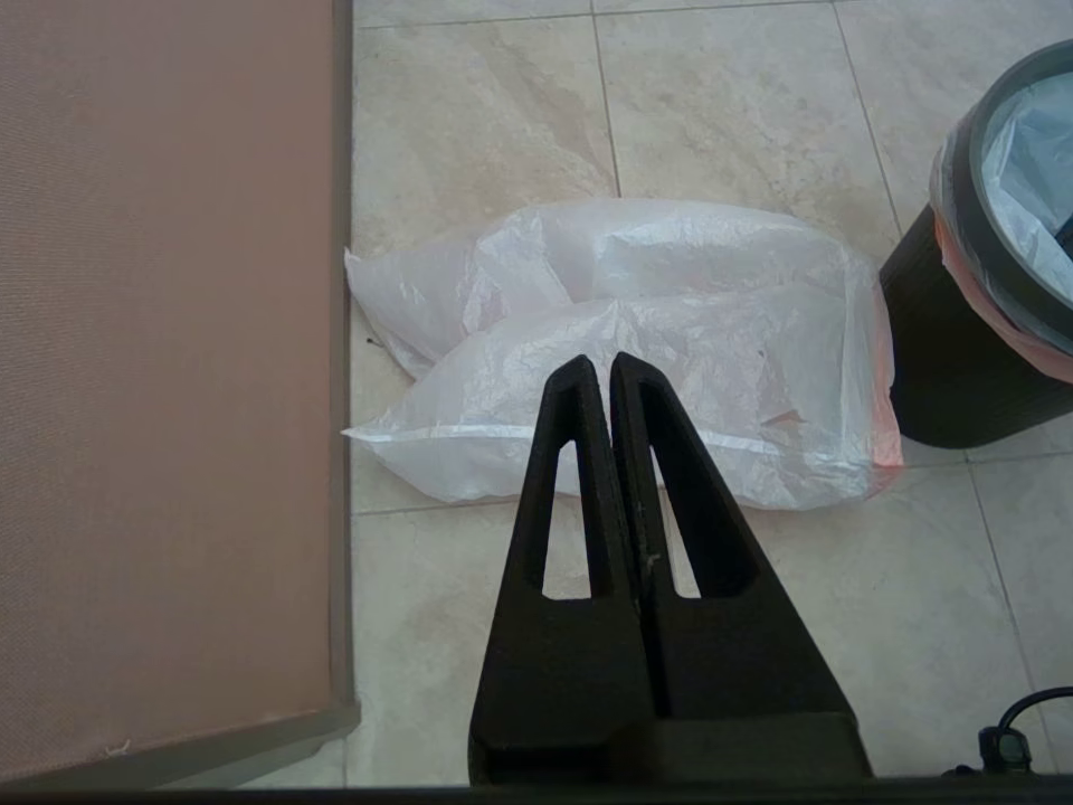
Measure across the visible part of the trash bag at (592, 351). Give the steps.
Real size: about 45.7 cm
Edge pixels: (387, 347), (891, 358)
Size in the image = sqrt((891 - 387)^2 + (358 - 347)^2) = 504 px
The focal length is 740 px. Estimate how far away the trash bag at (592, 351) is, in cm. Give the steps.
Distance = focal length * real size / size in the image = 740 * 45.7 / 504 = 67.1 cm
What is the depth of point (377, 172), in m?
0.85
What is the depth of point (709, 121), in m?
0.90
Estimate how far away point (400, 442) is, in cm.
60.6
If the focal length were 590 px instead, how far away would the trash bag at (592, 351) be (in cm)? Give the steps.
Distance = focal length * real size / size in the image = 590 * 45.7 / 504 = 53.5 cm
